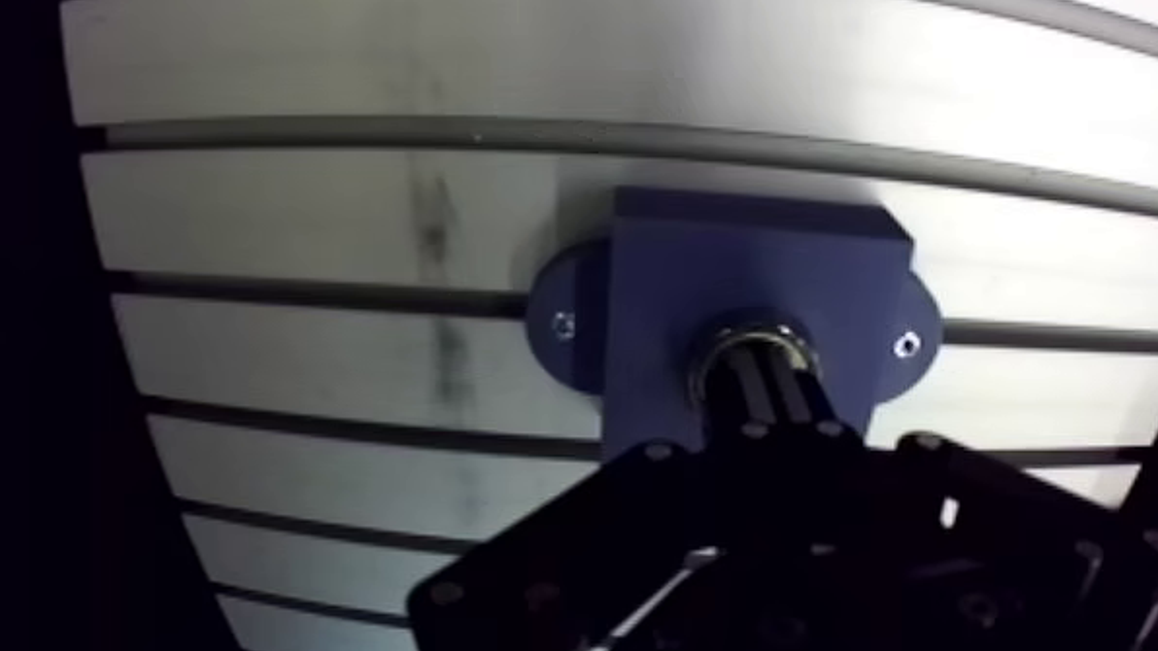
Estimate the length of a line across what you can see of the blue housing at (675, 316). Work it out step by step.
Physical span ≈ 11.3 cm
Endpoints: (527, 331), (928, 292)
Span in the image = √((928 − 527)² + (331 − 292)²) = 403 px
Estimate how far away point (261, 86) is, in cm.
18.2
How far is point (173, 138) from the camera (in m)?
0.20
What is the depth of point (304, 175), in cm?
19.4
